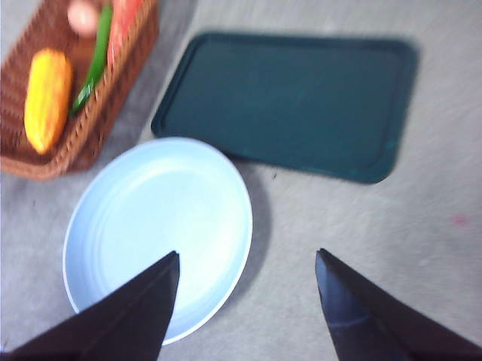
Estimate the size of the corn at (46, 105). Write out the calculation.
Real span ~ 13.5 cm
Edge pixels: (39, 153), (55, 50)
Apparent span = sqrt((55 - 39)**2 + (153 - 50)**2) = 104 px
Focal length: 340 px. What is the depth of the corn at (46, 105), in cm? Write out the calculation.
Depth = focal length * real span / apparent span = 340 * 13.5 / 104 = 44.1 cm
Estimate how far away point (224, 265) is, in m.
0.32
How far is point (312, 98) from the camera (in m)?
0.35
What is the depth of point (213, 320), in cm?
29.9
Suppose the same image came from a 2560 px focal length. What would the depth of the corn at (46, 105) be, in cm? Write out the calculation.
Depth = focal length * real span / apparent span = 2560 * 13.5 / 104 = 332.3 cm
